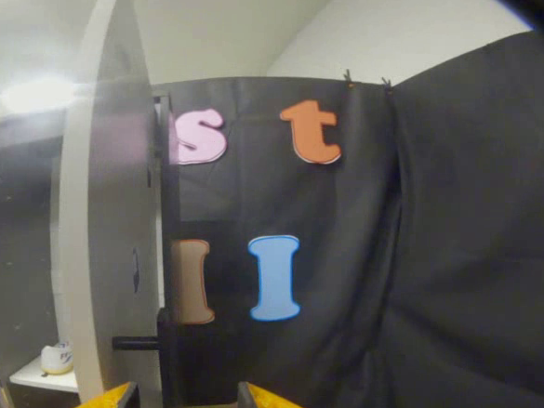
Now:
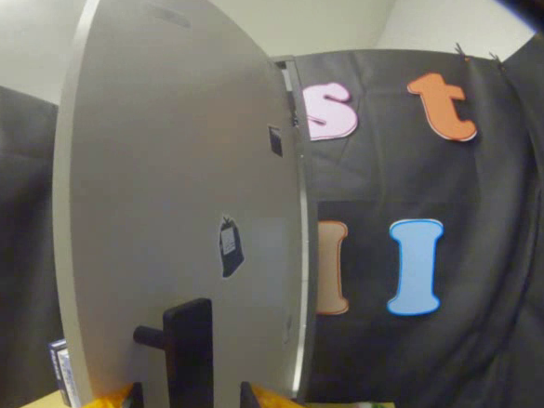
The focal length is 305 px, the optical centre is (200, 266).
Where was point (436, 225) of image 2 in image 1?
[293, 240]
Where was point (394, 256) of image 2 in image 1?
[254, 269]
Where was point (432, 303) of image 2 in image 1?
[293, 309]
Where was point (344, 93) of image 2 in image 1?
[218, 119]
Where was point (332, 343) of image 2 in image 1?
[203, 350]
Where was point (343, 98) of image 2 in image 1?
[217, 125]
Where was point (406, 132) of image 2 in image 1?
[270, 156]
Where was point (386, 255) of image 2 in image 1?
[246, 268]
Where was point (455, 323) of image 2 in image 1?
[318, 326]
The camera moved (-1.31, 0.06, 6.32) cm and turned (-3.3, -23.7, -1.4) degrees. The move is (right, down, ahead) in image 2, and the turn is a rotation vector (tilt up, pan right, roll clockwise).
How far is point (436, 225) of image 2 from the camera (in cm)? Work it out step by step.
Same point in image 1: (293, 240)
Lens distortion: too large to triangulate
Depth by eye ≈ 60.9 cm
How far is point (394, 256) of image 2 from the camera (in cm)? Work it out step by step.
Same point in image 1: (254, 269)
Lens distortion: too large to triangulate
Depth by eye ≈ 69.9 cm
